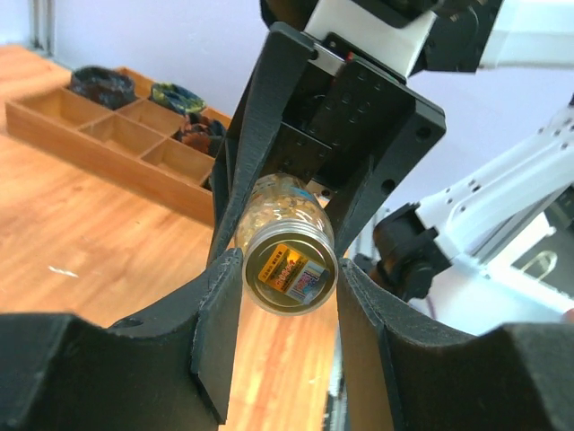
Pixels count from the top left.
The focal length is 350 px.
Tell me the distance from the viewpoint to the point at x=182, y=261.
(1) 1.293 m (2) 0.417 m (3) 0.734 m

2

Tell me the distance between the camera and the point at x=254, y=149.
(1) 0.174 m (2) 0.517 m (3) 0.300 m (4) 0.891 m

1

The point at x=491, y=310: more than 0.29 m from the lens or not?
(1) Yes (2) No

1

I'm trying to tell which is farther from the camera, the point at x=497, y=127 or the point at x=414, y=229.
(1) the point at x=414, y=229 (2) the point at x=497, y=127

2

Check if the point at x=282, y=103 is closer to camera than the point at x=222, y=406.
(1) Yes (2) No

2

